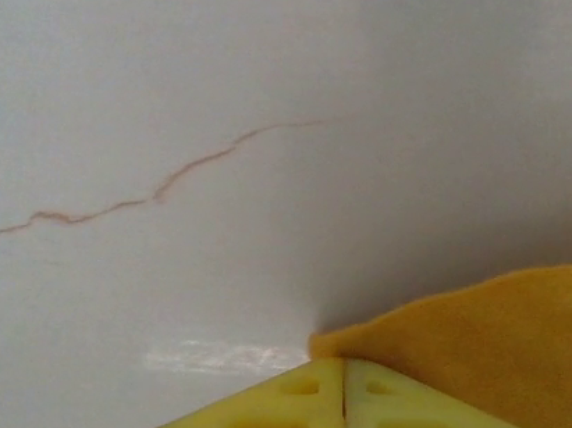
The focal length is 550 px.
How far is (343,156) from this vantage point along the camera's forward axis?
8.7cm

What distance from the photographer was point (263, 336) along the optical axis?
0.345 ft

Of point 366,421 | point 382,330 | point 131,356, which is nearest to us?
point 366,421

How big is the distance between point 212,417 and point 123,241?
4.3cm

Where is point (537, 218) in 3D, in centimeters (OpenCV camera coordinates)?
(4.0, 0.1, 8.3)

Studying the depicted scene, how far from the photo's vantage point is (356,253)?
0.093m

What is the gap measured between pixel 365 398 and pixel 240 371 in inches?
1.56

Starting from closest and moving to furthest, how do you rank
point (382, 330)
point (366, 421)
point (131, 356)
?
point (366, 421), point (382, 330), point (131, 356)

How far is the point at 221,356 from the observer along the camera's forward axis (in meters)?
0.110

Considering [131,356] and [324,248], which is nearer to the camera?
[324,248]

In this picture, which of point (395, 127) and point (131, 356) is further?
point (131, 356)

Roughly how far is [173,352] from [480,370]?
0.059 metres

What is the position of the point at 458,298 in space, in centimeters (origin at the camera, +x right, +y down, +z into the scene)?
(2.8, 1.4, 8.9)

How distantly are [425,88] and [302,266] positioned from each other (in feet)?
0.122

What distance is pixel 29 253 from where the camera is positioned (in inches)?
4.35

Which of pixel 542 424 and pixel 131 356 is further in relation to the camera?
pixel 131 356

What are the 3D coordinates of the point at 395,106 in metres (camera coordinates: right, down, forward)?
(0.017, -0.016, 0.081)

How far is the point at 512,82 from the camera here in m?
0.076

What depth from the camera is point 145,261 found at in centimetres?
10.5

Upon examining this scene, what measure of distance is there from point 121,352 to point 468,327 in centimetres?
6.9

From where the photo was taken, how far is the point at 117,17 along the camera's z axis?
8.7 centimetres

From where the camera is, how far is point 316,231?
0.306 ft

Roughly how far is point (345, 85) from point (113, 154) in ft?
0.139
